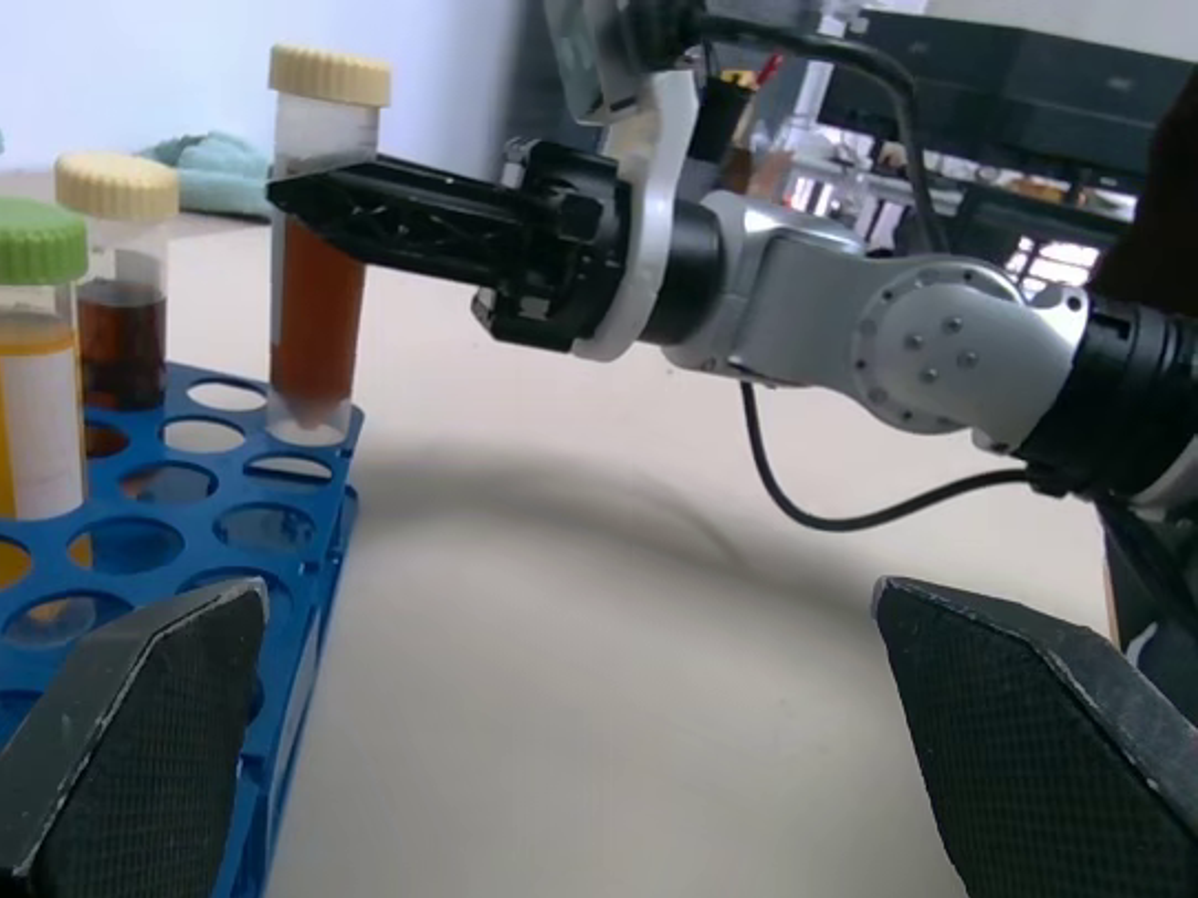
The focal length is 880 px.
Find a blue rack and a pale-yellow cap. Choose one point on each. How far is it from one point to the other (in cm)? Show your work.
Blue rack: pixel (173, 520), depth ≈ 23.6 cm
Pale-yellow cap: pixel (301, 71), depth ≈ 23.7 cm
Offset in the image plane ≈ 12.7 cm
Depth offset = 23.7 − 23.6 = 0.1 cm
Distance = √(offset in the image plane² + depth offset²) = √(12.7² + 0.1²) = 12.7 cm
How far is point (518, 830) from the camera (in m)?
0.225
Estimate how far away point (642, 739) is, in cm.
26.4
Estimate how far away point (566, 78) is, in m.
0.278
